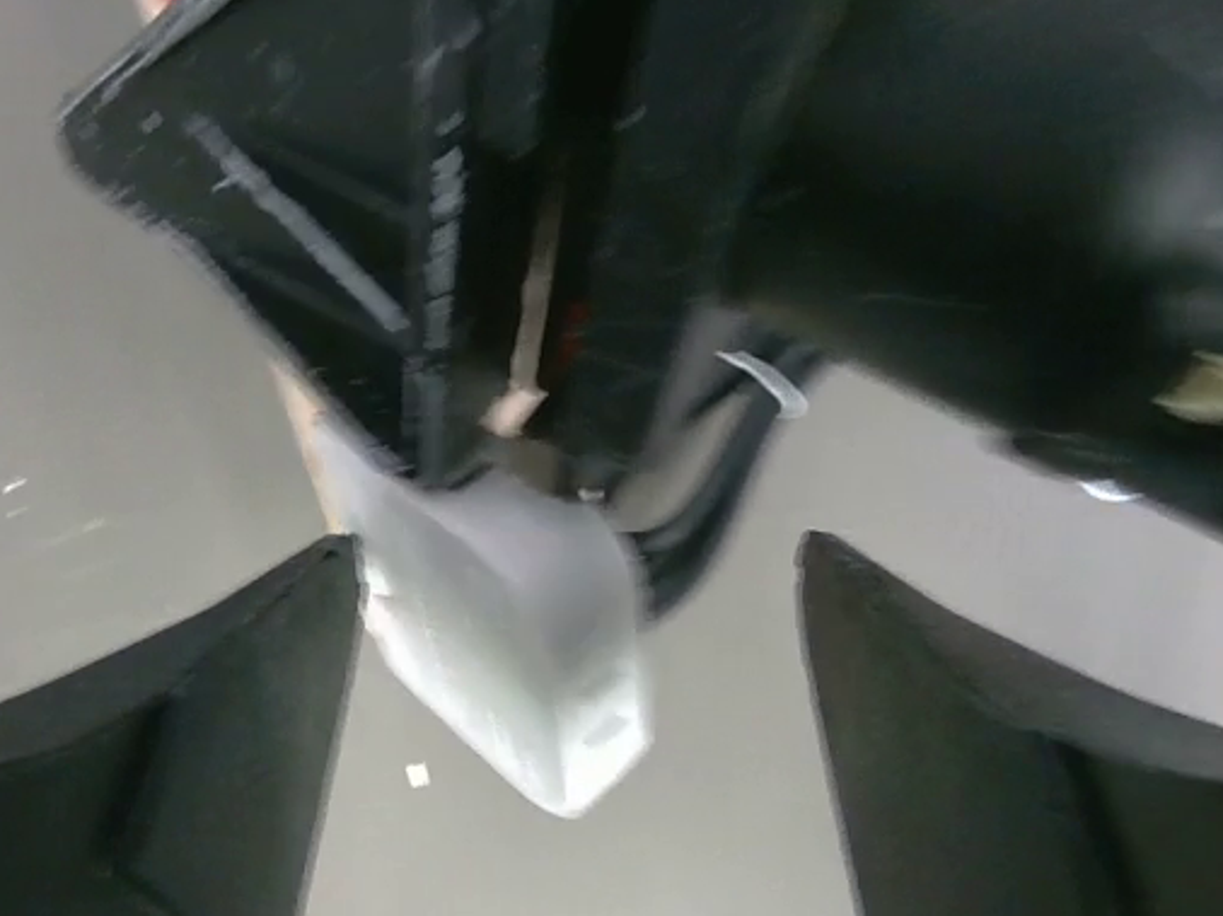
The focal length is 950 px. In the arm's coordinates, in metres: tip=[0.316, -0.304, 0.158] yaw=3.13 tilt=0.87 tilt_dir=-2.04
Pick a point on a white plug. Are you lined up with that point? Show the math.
White plug: at (513, 639)
Spot straight below the gripper: (576, 558)
Error right in the picture ≈ -0.018 m
Error up in the picture ≈ -0.005 m
Picture right, in the arm's axes = (cos(yaw), sin(yaw)) = (cos(3.13), sin(3.13)) = (-1.000, 0.012)
Picture up, in the arm's axes = (-sin(yaw), cos(yaw)) = (-0.012, -1.000)
Move = error right · picture right + error up · picture up = -0.018 · (-1.000, 0.012) + (-0.005) · (-0.012, -1.000) = (0.018, 0.005) m
Goal = tip + move = (0.316, -0.304) + (0.018, 0.005) = (0.334, -0.299) m
Distance to move = √(0.018² + 0.005²) = 0.019 m
Lined up (within 0.02 m)? 0.019 < 0.02, so yes
